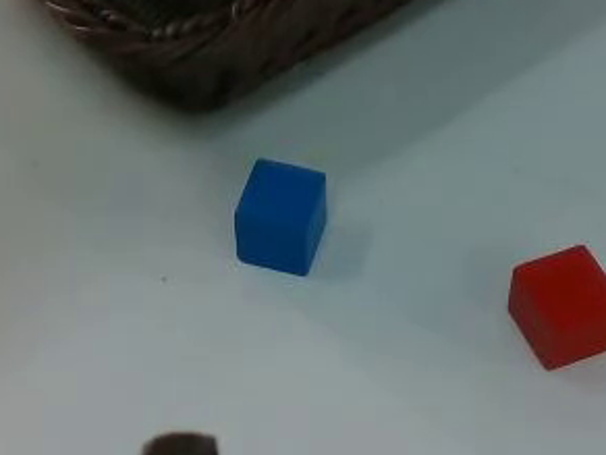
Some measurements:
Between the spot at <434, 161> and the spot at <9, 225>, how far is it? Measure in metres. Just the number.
0.172

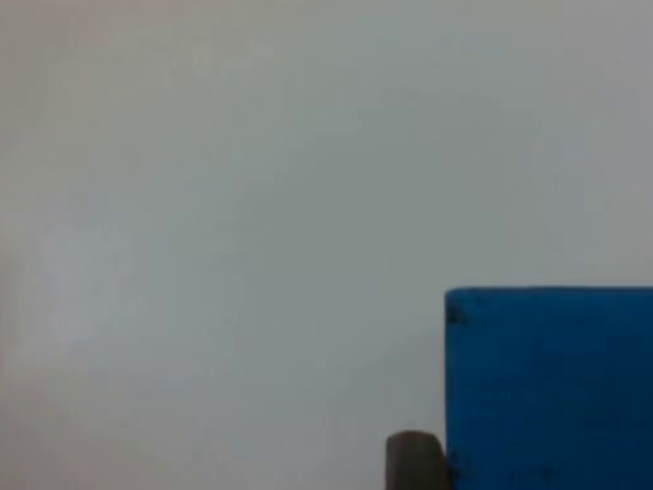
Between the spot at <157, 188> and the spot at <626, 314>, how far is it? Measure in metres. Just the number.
0.189

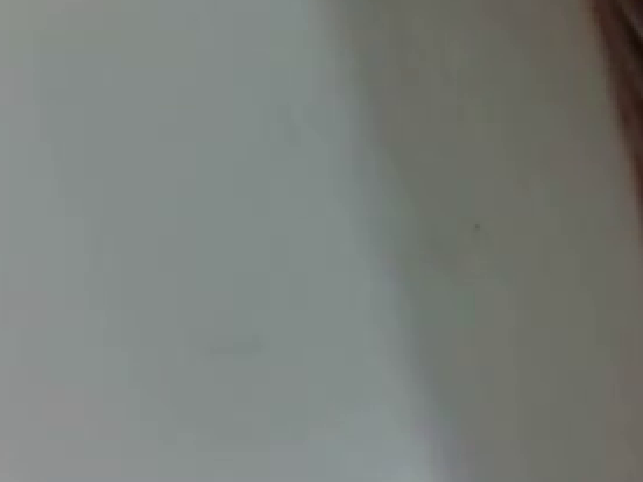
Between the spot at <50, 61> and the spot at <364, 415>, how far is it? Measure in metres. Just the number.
0.080

